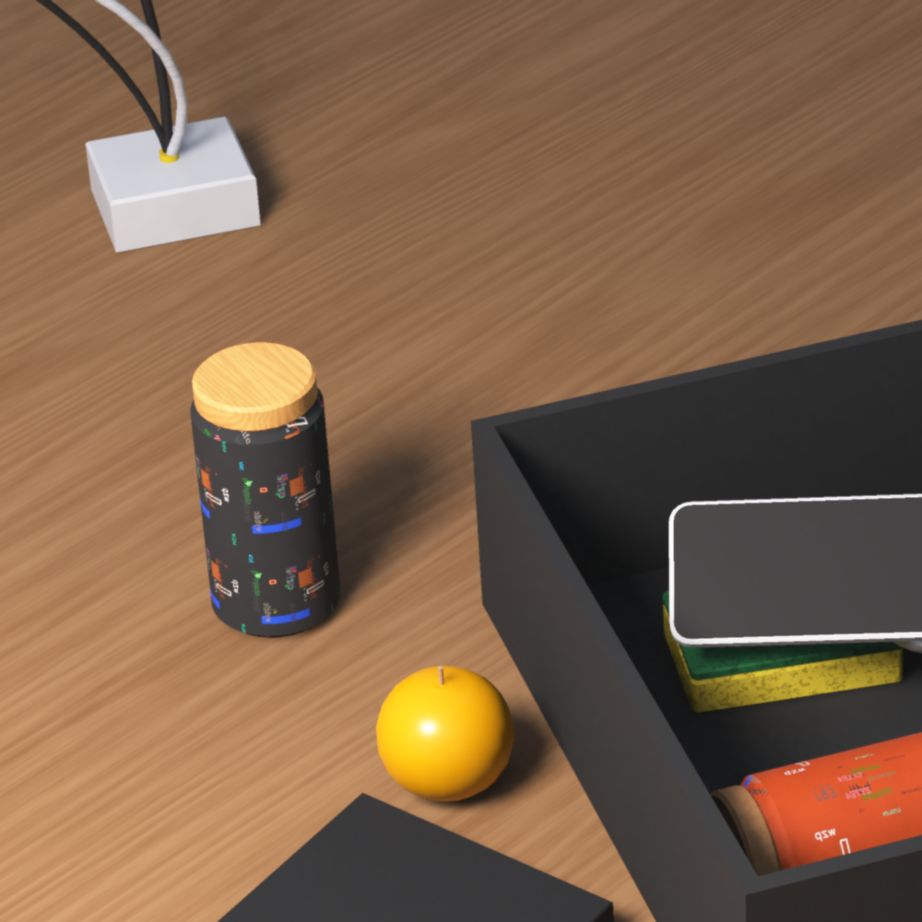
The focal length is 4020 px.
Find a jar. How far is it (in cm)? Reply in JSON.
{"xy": [265, 490], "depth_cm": 208.9}
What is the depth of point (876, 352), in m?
2.143
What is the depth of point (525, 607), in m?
2.071
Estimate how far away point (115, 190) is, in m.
2.469
